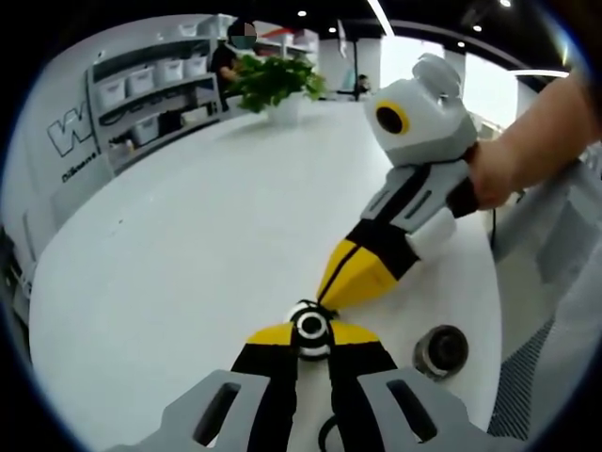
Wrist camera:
The z-distance from the camera to the spot at pixel x=225, y=117 is 78.4 inches.
In camera coordinates, the spot at pixel x=176, y=264 has a depth of 7.5 inches.
The spot at pixel x=465, y=320 sits 4.8 inches from the camera.
The spot at pixel x=465, y=320 and the spot at pixel x=225, y=117 sit about 103.6 inches from each other.
From the spot at pixel x=232, y=160 to the spot at pixel x=277, y=306 it is 14.7 inches.
The spot at pixel x=198, y=193 and the spot at pixel x=419, y=222 sit about 13.2 inches from each other.
